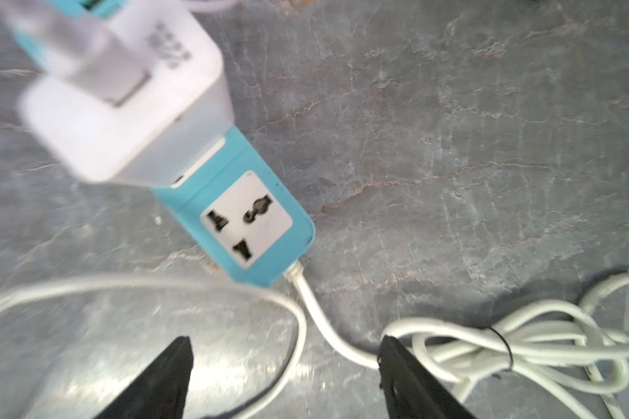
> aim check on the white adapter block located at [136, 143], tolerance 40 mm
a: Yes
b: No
b
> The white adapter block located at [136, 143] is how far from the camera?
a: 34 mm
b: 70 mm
b
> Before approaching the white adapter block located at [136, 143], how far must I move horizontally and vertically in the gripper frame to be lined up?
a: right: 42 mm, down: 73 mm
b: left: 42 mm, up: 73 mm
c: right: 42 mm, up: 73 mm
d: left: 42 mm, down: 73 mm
b
